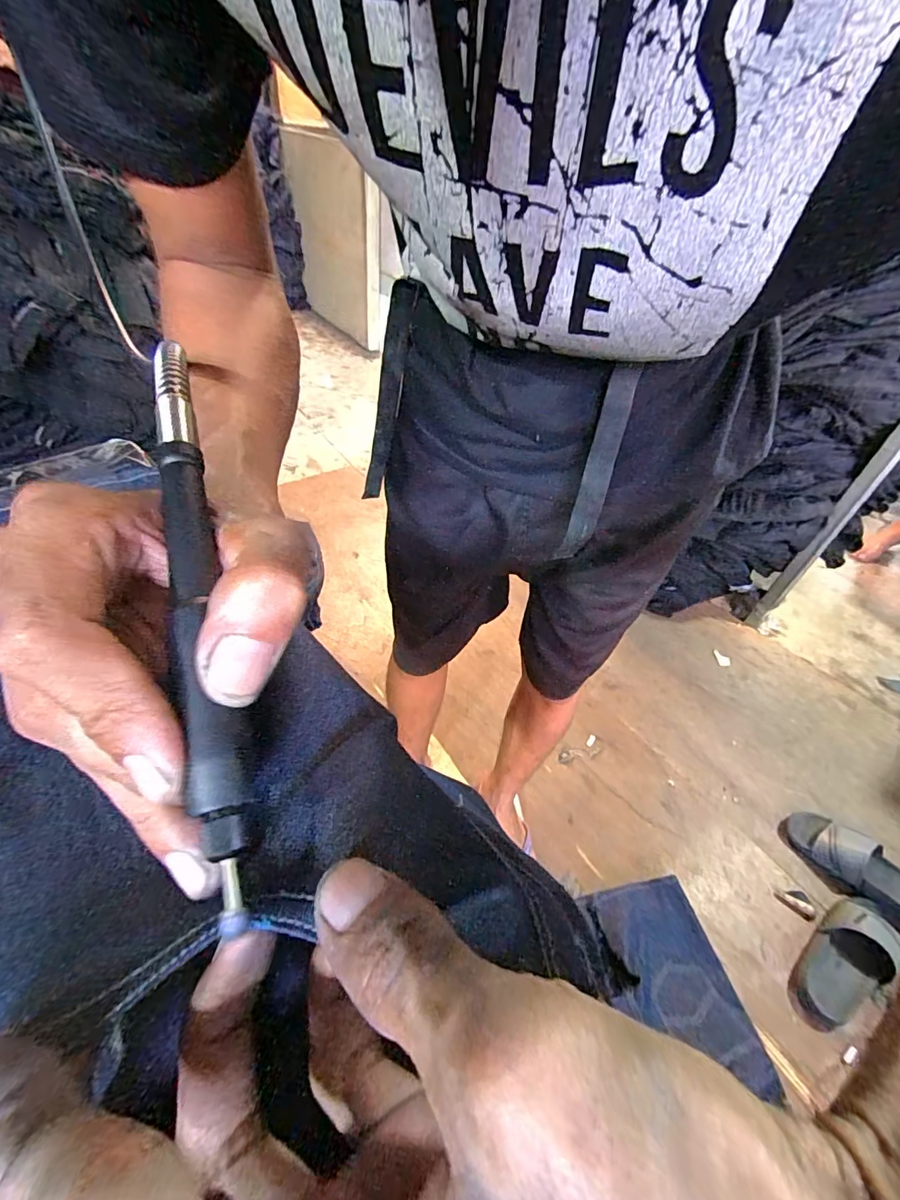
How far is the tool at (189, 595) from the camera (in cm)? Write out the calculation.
Opposite edges: (174, 342), (231, 939)
Real size parallel to the image plane ≈ 18.6 cm
Size in pixels = sqrt((231 - 174)^2 + (939 - 342)^2) = 600 px
Focal length ≈ 470 px
Depth = focal length * real size / size in pixels = 470 * 18.6 / 600 = 14.6 cm
